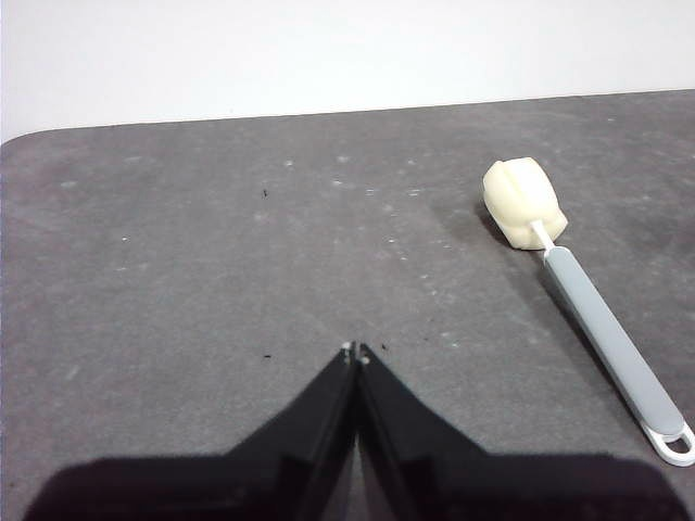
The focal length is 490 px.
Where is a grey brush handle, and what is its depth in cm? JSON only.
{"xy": [655, 409], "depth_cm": 25.0}
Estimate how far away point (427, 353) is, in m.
0.305
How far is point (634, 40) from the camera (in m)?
0.765
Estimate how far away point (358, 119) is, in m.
0.722
